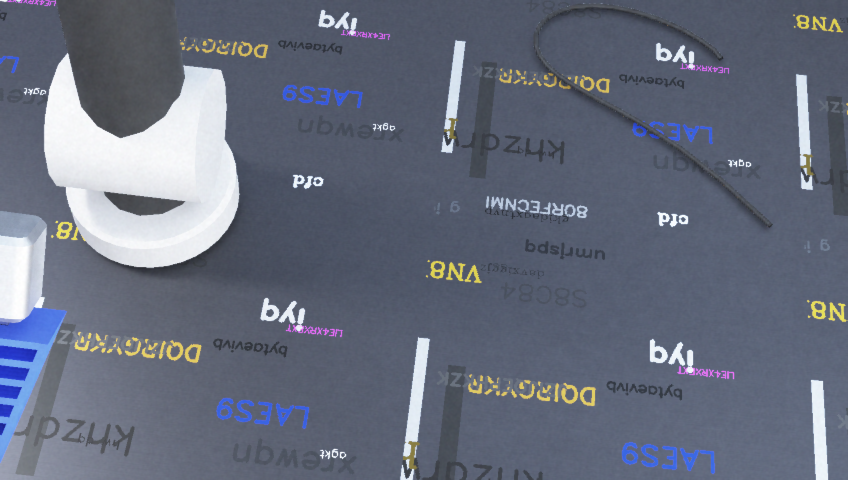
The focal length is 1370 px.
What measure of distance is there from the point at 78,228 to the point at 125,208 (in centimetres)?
5.0

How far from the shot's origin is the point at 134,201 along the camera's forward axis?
1.041m

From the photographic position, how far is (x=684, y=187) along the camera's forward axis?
1.127 metres

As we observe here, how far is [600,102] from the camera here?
1.169 m

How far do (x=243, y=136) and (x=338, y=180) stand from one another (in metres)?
0.091

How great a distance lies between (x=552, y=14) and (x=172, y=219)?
1.294 ft

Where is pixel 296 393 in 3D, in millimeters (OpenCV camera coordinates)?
(-95, 114, 1018)

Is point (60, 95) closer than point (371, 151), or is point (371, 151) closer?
point (60, 95)

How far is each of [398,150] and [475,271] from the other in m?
0.132

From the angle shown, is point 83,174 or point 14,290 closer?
point 14,290

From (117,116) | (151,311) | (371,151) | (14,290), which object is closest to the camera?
(14,290)

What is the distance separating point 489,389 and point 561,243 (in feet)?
0.471

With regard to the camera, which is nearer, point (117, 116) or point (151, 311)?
point (117, 116)

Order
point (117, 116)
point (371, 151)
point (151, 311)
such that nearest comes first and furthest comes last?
1. point (117, 116)
2. point (151, 311)
3. point (371, 151)

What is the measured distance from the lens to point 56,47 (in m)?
1.190

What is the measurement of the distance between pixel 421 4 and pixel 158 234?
339 millimetres

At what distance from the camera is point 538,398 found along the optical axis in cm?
102.1

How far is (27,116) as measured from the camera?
1149 millimetres

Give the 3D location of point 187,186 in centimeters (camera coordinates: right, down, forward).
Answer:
(-17.1, -3.9, 99.4)

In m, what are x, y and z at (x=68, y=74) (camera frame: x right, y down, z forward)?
(-0.256, -0.119, 0.989)

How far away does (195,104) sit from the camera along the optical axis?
38.47 inches

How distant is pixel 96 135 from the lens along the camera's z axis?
3.212 feet

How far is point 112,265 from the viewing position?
3.521ft
